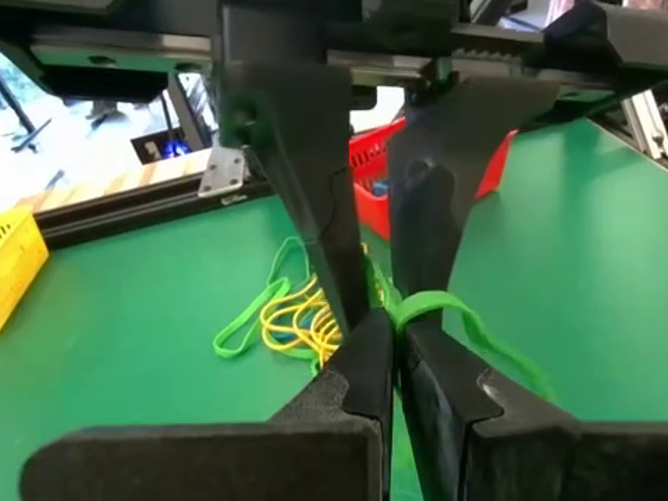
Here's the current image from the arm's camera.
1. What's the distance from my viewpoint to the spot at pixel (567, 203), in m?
The estimated depth of the spot at pixel (567, 203) from the camera is 0.375 m.
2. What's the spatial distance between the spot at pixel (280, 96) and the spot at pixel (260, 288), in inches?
The segment joining the spot at pixel (280, 96) and the spot at pixel (260, 288) has a length of 11.3 in.
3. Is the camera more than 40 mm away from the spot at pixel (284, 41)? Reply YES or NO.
YES.
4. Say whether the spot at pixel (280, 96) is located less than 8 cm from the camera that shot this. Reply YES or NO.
NO.
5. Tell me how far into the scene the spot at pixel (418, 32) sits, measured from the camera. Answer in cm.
The spot at pixel (418, 32) is at a depth of 12.0 cm.
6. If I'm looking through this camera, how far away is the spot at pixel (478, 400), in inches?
The spot at pixel (478, 400) appears at a camera distance of 2.5 in.
